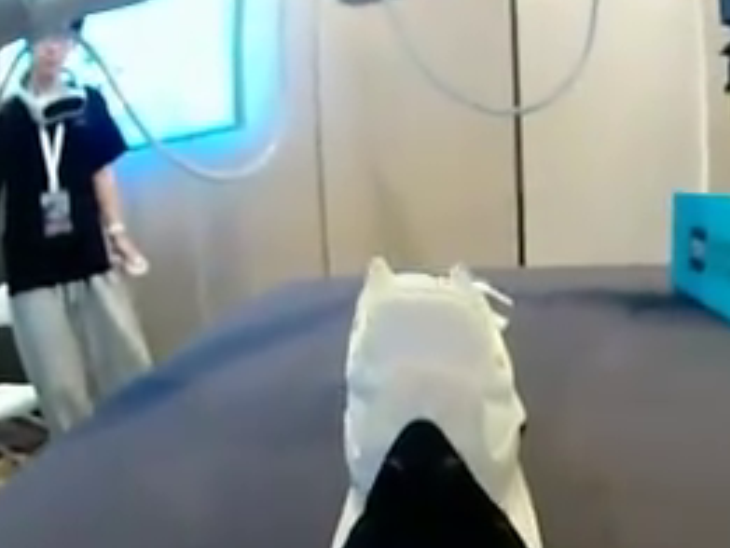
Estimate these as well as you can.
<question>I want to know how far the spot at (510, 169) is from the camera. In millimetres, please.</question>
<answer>~1727 mm</answer>
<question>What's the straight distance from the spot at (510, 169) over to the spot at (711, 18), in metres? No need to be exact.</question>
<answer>~1.00 m</answer>
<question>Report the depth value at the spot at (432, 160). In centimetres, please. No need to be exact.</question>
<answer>~187 cm</answer>
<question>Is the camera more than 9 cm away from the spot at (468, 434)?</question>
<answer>Yes</answer>
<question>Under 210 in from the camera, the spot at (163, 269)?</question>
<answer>Yes</answer>
